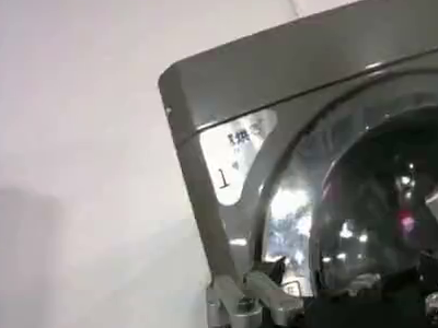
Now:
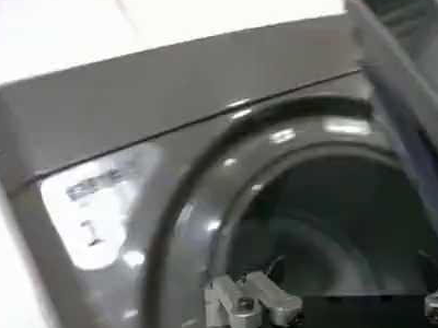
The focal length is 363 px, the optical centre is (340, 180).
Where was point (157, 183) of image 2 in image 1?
[273, 143]
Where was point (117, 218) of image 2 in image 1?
[243, 168]
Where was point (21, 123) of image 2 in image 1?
[188, 90]
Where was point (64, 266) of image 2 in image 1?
[210, 200]
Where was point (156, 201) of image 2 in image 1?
[271, 158]
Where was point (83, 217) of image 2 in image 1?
[221, 165]
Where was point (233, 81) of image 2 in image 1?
[345, 54]
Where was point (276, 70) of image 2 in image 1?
[386, 42]
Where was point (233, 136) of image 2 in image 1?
[337, 106]
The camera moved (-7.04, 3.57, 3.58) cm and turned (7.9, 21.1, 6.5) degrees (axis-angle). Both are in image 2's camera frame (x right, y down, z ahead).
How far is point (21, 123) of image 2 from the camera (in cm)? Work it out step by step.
Match in image 1: (188, 90)
Lens distortion: small
With the camera's turn undone = (188, 90) rotated by (-7.9, -21.1, -6.5) degrees = (-11, 156)
Disparity in y = 156 - 123 = 33 px
Pixels from centre = 156 - 180 = -24 px
Depth = (focal length · move down - pixels from centre · move ahead) / disparity = (363 · 3.57 - (-24) · 3.58) / 33 = (1295.91 - (-85.92)) / 33 = 1381.83 / 33 = 41.9 cm
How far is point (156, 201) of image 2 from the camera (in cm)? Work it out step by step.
Match in image 1: (271, 158)
Lens distortion: small
With the camera's turn undone = (271, 158) rotated by (-7.9, -21.1, -6.5) degrees = (115, 227)
Disparity in x = 115 - 156 = -41 px
Pixels from centre = 115 - 340 = -225 px
Depth = (focal length · move right - pixels from centre · move ahead) / disparity = (363 · (-7.04) - (-225) · 3.58) / (-41) = (-2555.52 - (-805.5)) / (-41) = -1750.02 / (-41) = 42.7 cm
